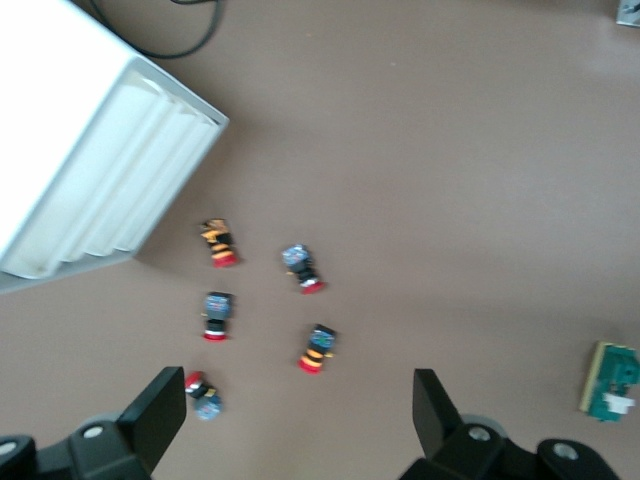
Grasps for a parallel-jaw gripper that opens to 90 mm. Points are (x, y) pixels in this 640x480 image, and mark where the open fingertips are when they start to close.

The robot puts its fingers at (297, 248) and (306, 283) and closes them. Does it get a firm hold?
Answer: No

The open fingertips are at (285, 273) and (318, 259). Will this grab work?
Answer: Yes

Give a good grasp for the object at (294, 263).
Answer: [[288, 275], [317, 262]]

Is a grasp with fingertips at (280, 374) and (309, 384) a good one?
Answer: No

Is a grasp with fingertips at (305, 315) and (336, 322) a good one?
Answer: No

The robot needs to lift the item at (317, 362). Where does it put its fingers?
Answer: [[303, 342], [332, 353]]

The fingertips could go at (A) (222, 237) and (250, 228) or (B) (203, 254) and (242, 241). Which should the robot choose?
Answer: B

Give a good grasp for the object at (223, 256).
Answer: [[206, 247], [234, 237]]

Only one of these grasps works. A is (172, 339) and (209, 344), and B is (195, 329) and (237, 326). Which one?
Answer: B

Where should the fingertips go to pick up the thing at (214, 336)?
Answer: [[203, 314], [234, 318]]

